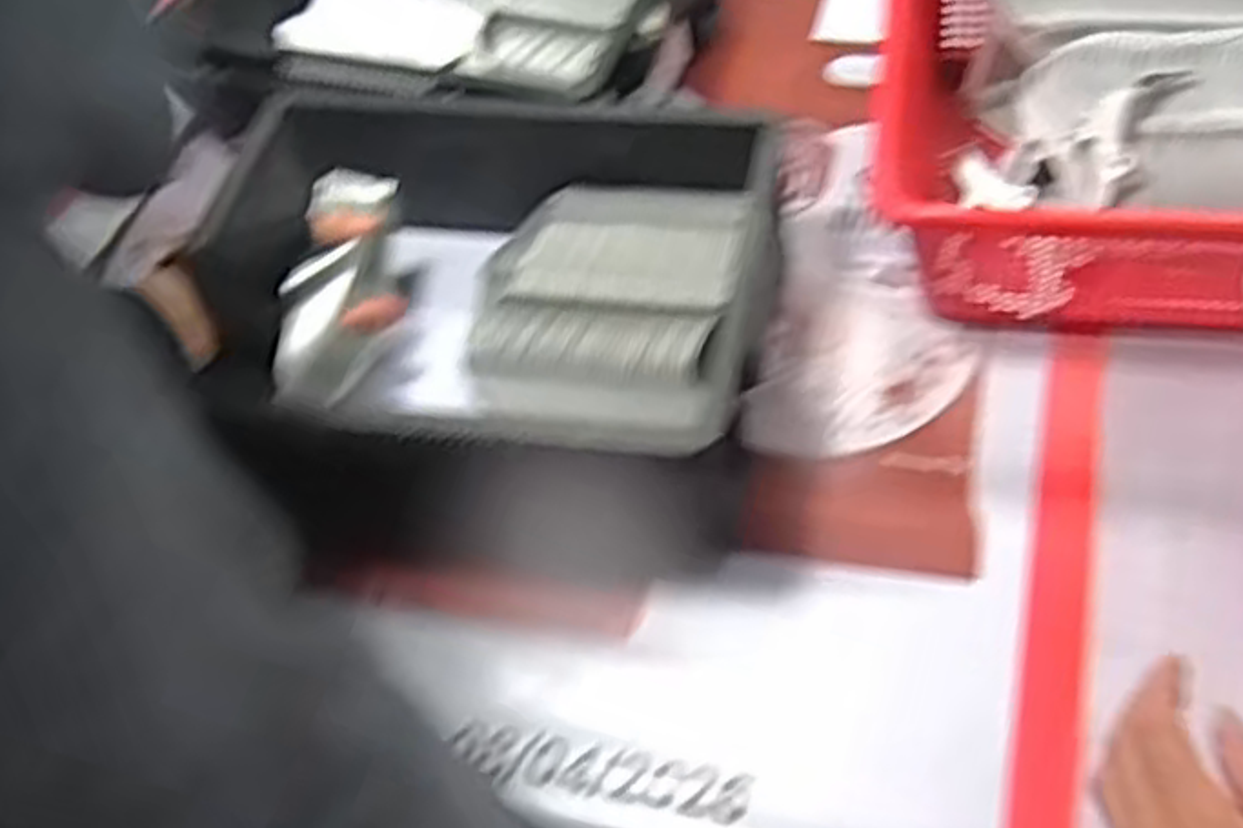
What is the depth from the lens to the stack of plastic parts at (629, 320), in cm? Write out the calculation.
Edges: (466, 339), (744, 339)
Real size across the line of sight ≈ 17.6 cm
Size in pixels = 744 − 466 = 278 px
Focal length ≈ 1200 px
Depth = focal length × real size / size in pixels = 1200 × 17.6 / 278 = 76.0 cm
